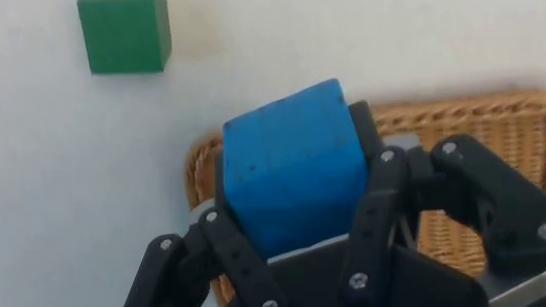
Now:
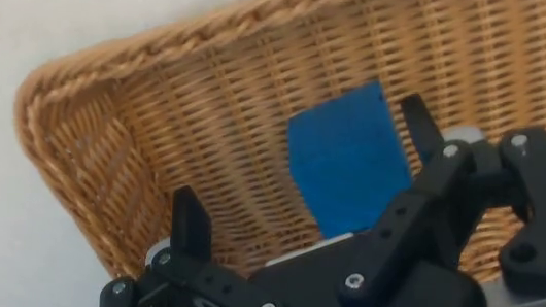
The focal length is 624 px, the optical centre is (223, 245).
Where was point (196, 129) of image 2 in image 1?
hidden
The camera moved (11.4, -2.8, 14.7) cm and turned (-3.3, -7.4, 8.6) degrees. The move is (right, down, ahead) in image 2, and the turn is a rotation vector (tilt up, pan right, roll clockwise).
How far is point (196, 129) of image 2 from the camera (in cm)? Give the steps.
Same point in image 1: hidden, so can't triangulate
Depth ≈ 34.3 cm
